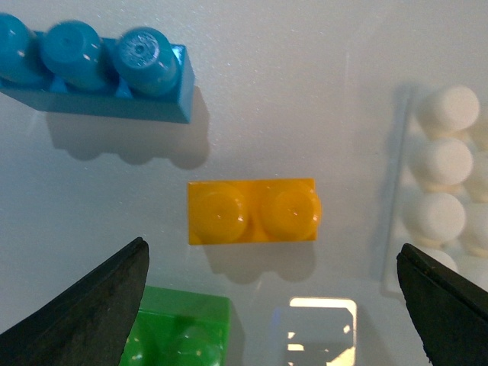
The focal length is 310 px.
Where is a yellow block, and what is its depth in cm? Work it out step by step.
Location: (253, 211)
Edge pixels: (189, 213), (320, 209)
Apparent size = √((320 − 189)² + (213 − 209)²) = 131 px
Actual size ≈ 5.6 cm
Distance = focal length × actual size / apparent size = 310 × 5.6 / 131 = 13.3 cm
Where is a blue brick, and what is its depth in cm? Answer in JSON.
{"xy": [95, 68], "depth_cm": 13.6}
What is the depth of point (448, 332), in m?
0.079
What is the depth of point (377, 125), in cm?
19.7
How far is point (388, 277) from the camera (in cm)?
18.3
